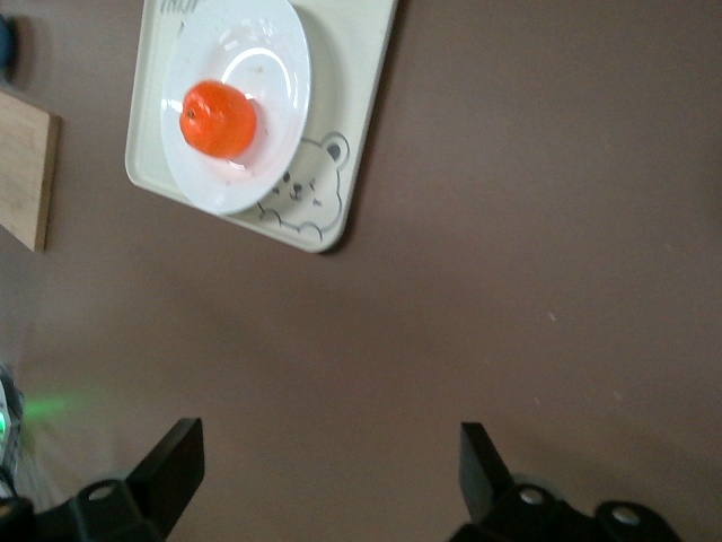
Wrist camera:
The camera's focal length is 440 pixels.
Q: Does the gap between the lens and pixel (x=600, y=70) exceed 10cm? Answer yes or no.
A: yes
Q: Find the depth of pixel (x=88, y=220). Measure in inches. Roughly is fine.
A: 27in.
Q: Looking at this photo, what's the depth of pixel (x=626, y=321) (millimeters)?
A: About 277mm from the camera.
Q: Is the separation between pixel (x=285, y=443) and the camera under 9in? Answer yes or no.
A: no
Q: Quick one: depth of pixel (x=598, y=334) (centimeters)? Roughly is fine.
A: Around 29cm.
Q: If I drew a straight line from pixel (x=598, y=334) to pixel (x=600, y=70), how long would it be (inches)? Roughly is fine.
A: Close to 7in.
